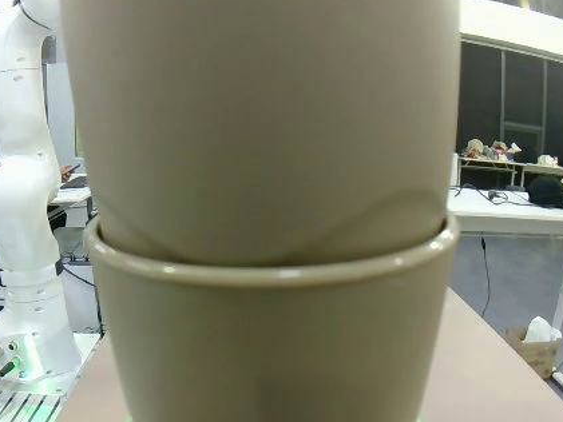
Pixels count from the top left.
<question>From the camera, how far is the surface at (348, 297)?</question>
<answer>The z-distance from the camera to the surface at (348, 297) is 72 millimetres.</answer>
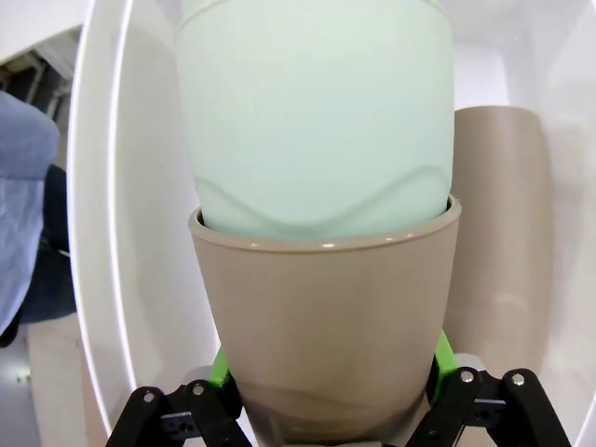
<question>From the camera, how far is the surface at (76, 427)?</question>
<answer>The z-distance from the camera to the surface at (76, 427) is 1019 millimetres.</answer>
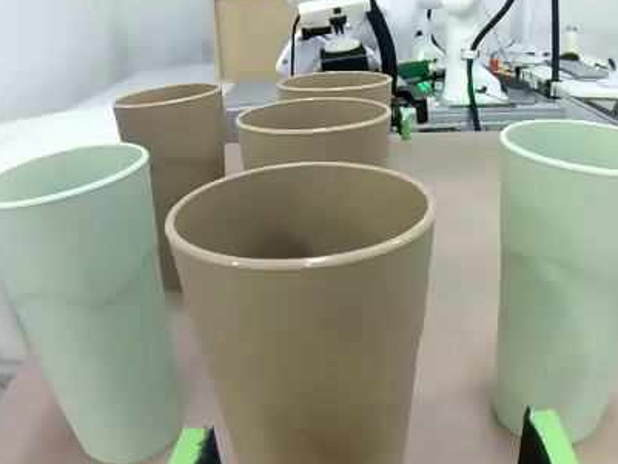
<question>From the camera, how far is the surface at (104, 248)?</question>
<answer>The z-distance from the camera to the surface at (104, 248) is 234 millimetres.</answer>
